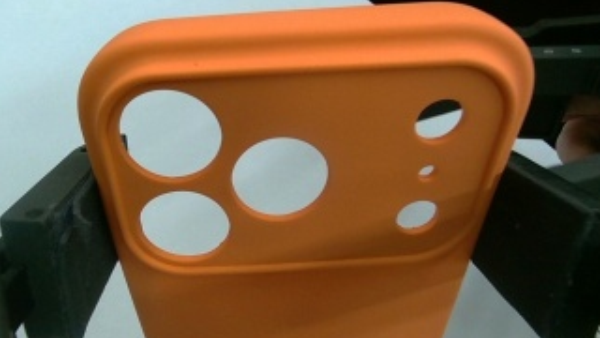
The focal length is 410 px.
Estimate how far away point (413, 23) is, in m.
0.064
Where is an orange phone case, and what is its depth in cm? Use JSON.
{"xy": [319, 297], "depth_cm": 9.2}
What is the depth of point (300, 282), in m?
0.089
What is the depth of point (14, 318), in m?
0.066
